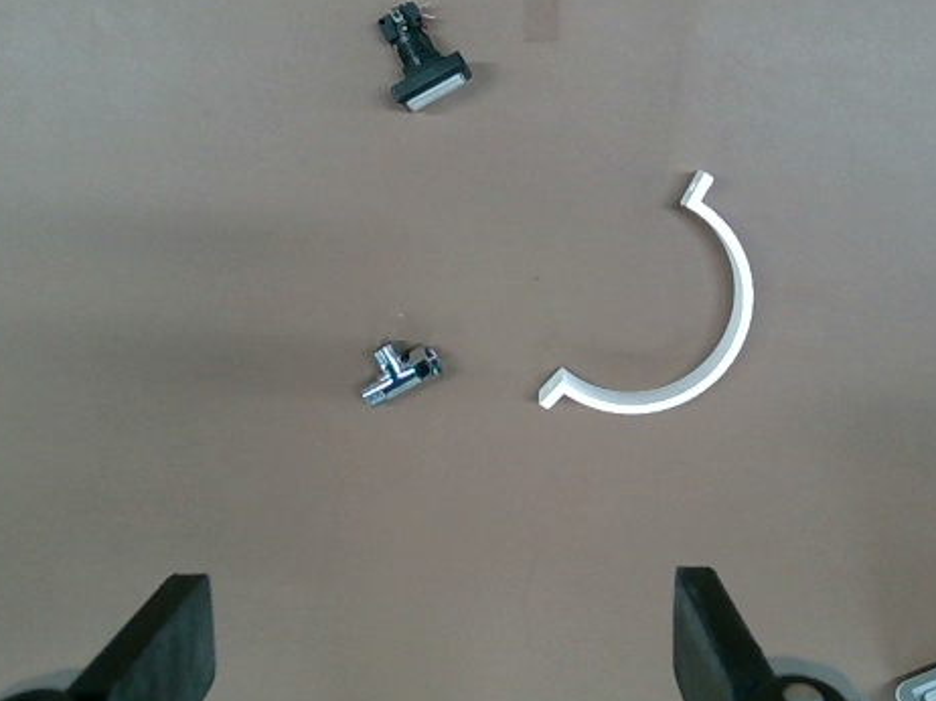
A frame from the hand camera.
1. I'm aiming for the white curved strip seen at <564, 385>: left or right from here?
Right.
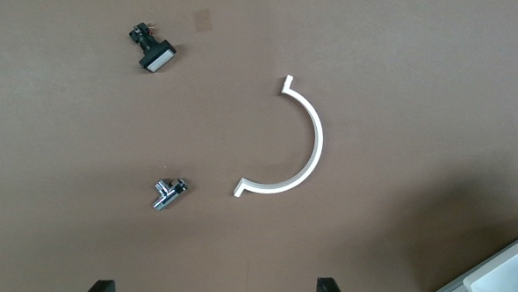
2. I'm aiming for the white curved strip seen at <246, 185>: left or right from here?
Right.
